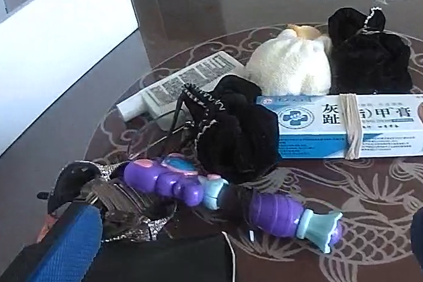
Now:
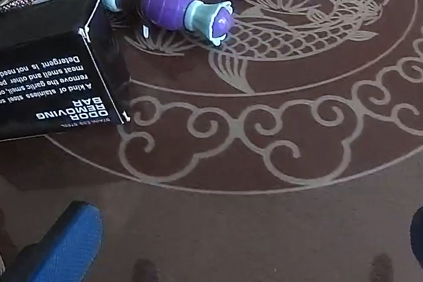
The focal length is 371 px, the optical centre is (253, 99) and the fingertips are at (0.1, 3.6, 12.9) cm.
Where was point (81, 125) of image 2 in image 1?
out of view
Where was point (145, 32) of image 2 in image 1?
[251, 236]
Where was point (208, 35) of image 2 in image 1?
[322, 247]
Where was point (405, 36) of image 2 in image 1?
out of view
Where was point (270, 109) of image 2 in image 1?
out of view
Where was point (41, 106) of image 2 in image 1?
out of view
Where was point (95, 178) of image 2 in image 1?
out of view
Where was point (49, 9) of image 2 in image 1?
[179, 262]
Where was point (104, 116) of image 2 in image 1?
out of view
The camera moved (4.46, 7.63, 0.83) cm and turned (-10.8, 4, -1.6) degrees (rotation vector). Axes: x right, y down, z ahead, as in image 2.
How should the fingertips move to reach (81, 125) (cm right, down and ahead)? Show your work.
Match in image 1: out of view, so can't triangulate
Estimated depth ≈ 17.0 cm
Right of the camera ≈ -8.5 cm
Down from the camera ≈ 1.3 cm
Offset = (right, down, depth) - fingertips = (-8.5, 1.3, 17.0) - (0.1, 3.6, 12.9) = (-8.6, -2.3, 4.1) cm
Between the fingers? no
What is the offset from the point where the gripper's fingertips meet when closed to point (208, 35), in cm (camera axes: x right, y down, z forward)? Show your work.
Match in image 1: (322, 247)
Lens distortion: too large to triangulate
Estimated depth ≈ 18.5 cm
Right of the camera = (x - centre x) × depth / focal length = (208 - 253) × 18.5 / 371 = -2.2 cm
Down from the camera = (y - centre y) × depth / focal length = (35 - 99) × 18.5 / 371 = -3.2 cm
Offset = (right, down, depth) - fingertips = (-2.2, -3.2, 18.5) - (0.1, 3.6, 12.9) = (-2.3, -6.8, 5.6) cm
Between the fingers? no
